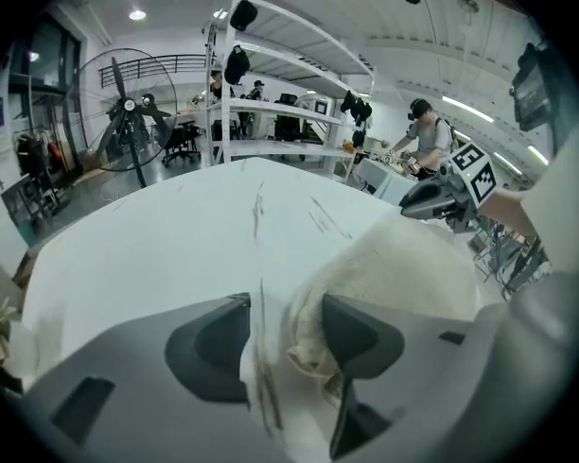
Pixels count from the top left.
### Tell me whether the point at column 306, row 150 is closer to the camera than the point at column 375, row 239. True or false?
false

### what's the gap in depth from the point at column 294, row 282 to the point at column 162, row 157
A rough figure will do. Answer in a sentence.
The point at column 162, row 157 is more remote from the camera than the point at column 294, row 282 by 168 cm.

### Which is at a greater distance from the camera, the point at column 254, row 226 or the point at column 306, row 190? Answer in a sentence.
Given the point at column 254, row 226 and the point at column 306, row 190, the farther one from the lens is the point at column 306, row 190.

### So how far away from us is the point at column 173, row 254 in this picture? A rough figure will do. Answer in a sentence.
The point at column 173, row 254 has a depth from the camera of 14 cm.

